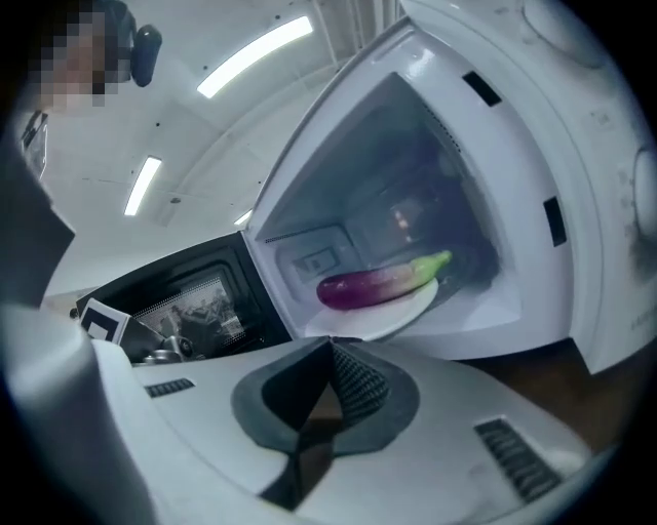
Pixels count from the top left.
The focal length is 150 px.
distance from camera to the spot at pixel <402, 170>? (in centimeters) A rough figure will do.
around 26 centimeters

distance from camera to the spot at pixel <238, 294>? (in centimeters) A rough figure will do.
around 23 centimeters

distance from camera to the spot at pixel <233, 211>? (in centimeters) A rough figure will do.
around 395 centimeters

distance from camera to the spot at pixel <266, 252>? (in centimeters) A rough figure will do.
around 26 centimeters

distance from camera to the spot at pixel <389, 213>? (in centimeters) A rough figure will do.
around 34 centimeters

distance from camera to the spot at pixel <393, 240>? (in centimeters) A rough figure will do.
around 36 centimeters

